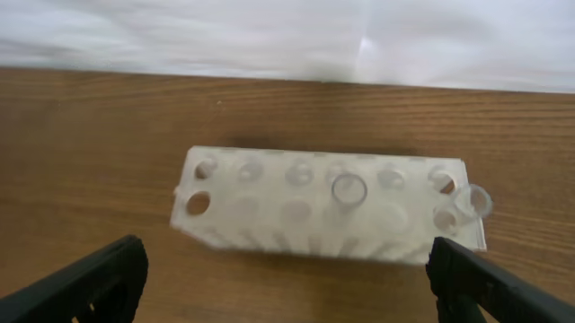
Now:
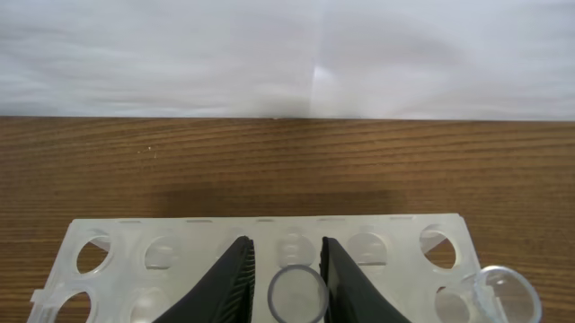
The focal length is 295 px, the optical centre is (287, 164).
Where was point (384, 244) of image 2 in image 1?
[400, 177]
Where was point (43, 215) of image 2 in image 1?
[144, 150]
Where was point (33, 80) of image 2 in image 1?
[133, 44]
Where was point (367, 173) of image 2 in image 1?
[398, 132]
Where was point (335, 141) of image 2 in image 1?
[373, 103]
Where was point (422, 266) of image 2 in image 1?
[428, 192]
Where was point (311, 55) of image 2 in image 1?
[358, 28]
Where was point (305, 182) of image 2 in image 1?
[344, 136]
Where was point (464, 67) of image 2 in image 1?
[496, 42]
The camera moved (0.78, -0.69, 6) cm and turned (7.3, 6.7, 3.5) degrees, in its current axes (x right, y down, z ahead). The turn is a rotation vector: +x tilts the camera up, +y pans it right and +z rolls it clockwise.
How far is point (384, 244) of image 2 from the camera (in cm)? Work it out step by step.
In image 1: (400, 177)
Lens distortion: small
With the camera's turn undone = (400, 177) rotated by (-7.3, -6.7, -3.5) degrees = (365, 208)
Parallax in y = 208 - 244 = -36 px
Pixels from centre = 208 - 164 = 44 px
Depth = (focal length · move down - pixels from centre · move ahead) / parallax = (295 · (-0.69) - 44 · 6) / (-36) = (-203.55 - 264) / (-36) = -467.55 / (-36) = 13.0 cm
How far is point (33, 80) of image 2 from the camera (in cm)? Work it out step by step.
In image 1: (133, 44)
Lens distortion: small
With the camera's turn undone = (133, 44) rotated by (-7.3, -6.7, -3.5) degrees = (88, 90)
Parallax in x = 88 - 33 = 55 px
Pixels from centre = 88 - 287 = -199 px
Depth = (focal length · move right - pixels from centre · move ahead) / parallax = (295 · 0.78 - (-199) · 6) / 55 = (230.1 - (-1194)) / 55 = 1424.1 / 55 = 25.9 cm
